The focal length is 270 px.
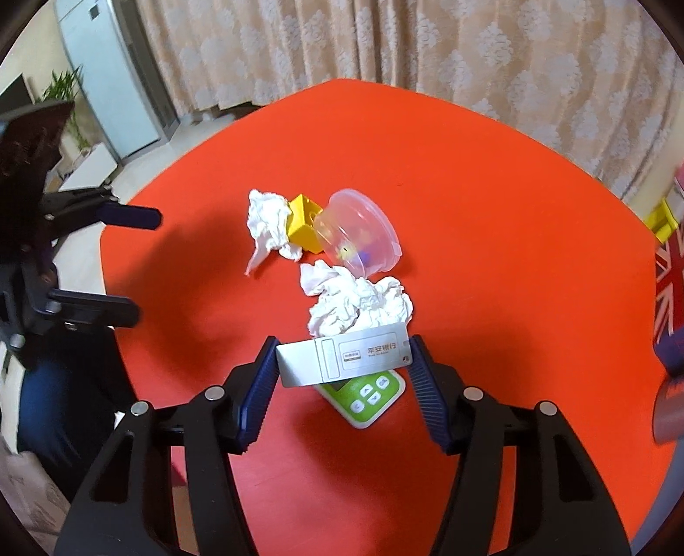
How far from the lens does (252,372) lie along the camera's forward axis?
8.9cm

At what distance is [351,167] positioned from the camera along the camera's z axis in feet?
0.84

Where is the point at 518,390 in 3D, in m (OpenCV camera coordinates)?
(0.112, 0.072, 0.134)

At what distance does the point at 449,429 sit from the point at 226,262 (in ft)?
0.65

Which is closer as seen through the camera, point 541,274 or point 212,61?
point 541,274

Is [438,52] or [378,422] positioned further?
[438,52]

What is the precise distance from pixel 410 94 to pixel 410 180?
0.24 metres

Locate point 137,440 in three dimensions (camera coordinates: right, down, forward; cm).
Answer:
(-5.6, 4.5, 4.7)

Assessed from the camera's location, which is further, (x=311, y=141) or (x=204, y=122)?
(x=204, y=122)

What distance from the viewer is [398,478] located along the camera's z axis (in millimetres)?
118

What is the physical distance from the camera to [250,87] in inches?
44.20

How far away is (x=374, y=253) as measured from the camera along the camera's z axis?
15.4 cm

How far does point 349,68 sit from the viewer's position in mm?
856

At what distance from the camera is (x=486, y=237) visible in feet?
0.64

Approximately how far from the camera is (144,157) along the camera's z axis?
4.779 ft

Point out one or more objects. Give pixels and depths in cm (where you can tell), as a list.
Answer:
- flat silver bank card (342, 357): 10.7 cm
- tipped clear plastic container (360, 230)
- yellow block (304, 228): 17.7 cm

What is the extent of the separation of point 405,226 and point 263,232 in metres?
0.11

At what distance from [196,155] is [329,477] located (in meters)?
0.41
